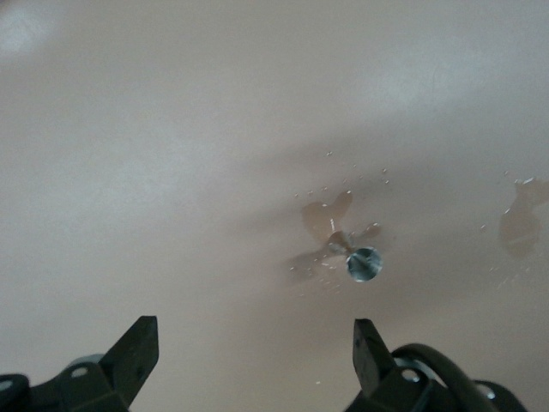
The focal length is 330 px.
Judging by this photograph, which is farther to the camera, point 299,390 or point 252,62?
point 299,390

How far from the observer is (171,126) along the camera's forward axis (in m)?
0.507

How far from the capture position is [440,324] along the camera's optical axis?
23.45 inches

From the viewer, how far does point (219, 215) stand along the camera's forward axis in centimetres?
53.3

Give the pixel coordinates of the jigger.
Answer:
(362,263)

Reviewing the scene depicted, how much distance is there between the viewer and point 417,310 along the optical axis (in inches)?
23.14

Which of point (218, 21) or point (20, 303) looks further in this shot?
point (20, 303)

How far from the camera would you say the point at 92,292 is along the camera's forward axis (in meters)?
0.534

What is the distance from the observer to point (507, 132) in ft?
1.819

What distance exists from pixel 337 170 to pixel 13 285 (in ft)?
1.795

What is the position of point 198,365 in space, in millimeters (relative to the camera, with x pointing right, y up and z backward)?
(-135, -267, -567)

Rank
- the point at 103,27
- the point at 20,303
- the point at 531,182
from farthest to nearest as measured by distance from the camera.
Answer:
1. the point at 531,182
2. the point at 20,303
3. the point at 103,27

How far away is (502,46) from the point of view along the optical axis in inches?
20.96

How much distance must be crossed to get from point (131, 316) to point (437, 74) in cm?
63.4

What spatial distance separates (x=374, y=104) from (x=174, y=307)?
464mm

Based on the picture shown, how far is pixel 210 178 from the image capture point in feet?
1.719

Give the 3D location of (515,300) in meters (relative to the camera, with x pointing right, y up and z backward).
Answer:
(0.435, -0.167, -0.602)

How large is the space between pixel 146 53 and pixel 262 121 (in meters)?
0.197
